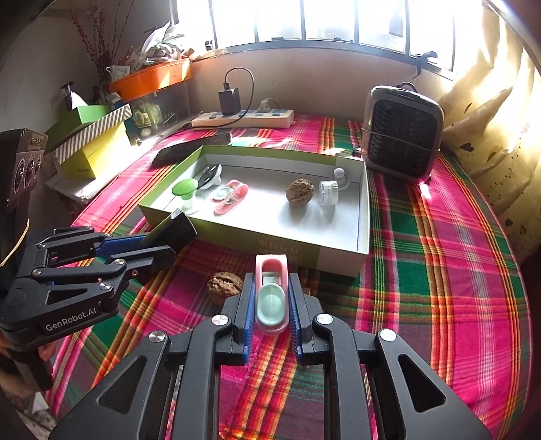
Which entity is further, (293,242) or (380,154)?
(380,154)

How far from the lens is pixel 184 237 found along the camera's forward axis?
156mm

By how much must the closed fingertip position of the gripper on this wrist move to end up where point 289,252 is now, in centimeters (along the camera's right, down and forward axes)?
(1.5, -1.5, 4.0)

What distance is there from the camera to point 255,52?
0.438 meters

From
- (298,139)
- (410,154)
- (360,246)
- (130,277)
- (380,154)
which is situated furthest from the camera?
(298,139)

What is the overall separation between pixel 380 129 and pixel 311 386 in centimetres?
29.8

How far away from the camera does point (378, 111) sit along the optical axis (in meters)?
0.218

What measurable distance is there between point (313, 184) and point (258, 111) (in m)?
0.300

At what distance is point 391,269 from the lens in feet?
0.554

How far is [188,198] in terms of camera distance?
0.761 feet

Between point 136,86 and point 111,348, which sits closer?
point 111,348

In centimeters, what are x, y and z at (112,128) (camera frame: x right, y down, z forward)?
(-39.8, -24.8, 36.8)

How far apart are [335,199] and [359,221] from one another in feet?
0.116

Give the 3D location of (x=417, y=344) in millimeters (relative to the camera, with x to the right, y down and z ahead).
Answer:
(121, 96, 117)

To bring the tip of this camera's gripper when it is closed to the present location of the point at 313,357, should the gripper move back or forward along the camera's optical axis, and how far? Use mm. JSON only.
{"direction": "back", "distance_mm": 63}

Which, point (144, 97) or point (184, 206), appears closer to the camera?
point (184, 206)

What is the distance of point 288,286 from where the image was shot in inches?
4.27

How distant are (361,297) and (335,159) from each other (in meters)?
0.170

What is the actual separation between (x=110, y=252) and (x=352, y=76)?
59.5 cm

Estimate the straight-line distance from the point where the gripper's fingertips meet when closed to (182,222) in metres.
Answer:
0.083

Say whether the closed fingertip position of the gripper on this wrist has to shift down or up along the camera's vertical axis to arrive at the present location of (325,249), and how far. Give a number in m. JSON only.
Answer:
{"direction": "up", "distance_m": 0.020}

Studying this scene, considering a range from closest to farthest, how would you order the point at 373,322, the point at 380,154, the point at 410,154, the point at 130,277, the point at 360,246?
the point at 130,277 → the point at 373,322 → the point at 360,246 → the point at 410,154 → the point at 380,154

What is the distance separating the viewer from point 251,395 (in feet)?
0.356

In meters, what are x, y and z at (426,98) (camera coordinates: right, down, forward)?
(0.207, -0.169, 0.176)

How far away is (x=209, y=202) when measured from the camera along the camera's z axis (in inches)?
9.81

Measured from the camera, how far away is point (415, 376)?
0.044 metres

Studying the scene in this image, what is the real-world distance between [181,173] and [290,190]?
157mm
